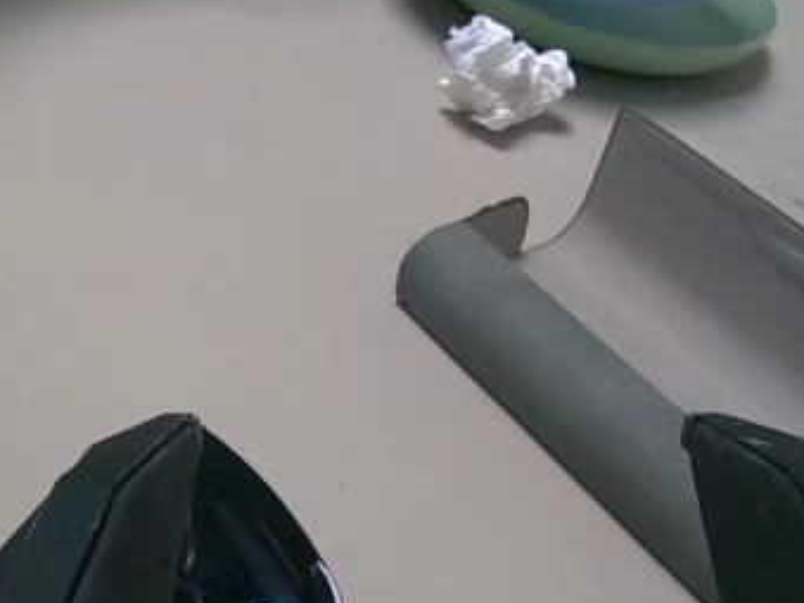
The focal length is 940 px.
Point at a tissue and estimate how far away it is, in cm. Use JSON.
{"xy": [503, 81], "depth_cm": 36.3}
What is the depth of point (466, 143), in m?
0.365
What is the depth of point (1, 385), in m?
0.232
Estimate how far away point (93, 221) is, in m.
0.284
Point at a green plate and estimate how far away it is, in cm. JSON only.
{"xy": [693, 36], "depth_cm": 42.4}
